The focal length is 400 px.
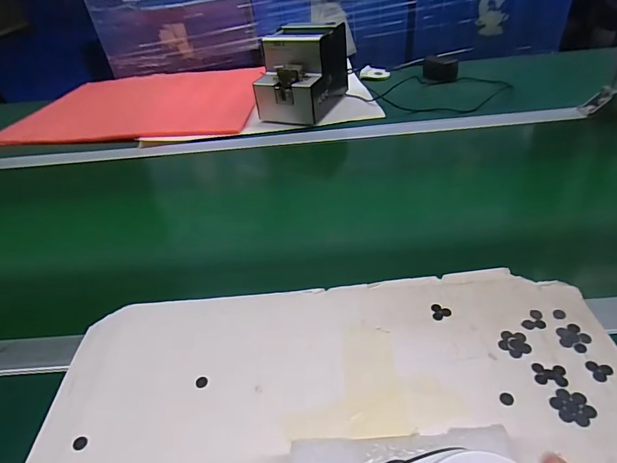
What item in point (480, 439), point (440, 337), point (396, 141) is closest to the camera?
point (480, 439)

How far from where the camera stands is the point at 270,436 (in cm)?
31.8

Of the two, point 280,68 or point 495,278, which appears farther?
point 280,68

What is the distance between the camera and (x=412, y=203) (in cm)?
125.9

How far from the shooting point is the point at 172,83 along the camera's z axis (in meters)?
1.040

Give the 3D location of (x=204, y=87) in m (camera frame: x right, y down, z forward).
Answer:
(-0.257, -0.356, 0.996)

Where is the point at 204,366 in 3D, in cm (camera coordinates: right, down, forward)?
(-9.6, 12.5, 37.2)

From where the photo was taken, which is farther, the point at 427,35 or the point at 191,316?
the point at 427,35

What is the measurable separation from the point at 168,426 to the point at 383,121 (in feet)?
2.092

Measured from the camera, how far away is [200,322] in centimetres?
41.5

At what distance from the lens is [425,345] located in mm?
373

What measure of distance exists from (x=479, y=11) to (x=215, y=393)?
3.708 feet

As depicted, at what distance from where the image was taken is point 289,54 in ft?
2.569

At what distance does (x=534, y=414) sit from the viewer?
1.024 feet

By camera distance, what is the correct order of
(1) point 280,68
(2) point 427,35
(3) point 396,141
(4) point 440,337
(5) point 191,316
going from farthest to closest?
1. (3) point 396,141
2. (2) point 427,35
3. (1) point 280,68
4. (5) point 191,316
5. (4) point 440,337

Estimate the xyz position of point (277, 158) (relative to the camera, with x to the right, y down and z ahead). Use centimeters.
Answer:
(-9.8, -22.8, 126.1)

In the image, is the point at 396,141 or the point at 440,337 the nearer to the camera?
the point at 440,337

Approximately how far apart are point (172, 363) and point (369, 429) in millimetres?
190

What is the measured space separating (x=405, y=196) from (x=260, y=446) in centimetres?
104.4

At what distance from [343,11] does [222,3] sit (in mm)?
308

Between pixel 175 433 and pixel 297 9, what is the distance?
40.22 inches

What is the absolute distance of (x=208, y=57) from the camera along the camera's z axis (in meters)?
1.084

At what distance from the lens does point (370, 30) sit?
1066 mm
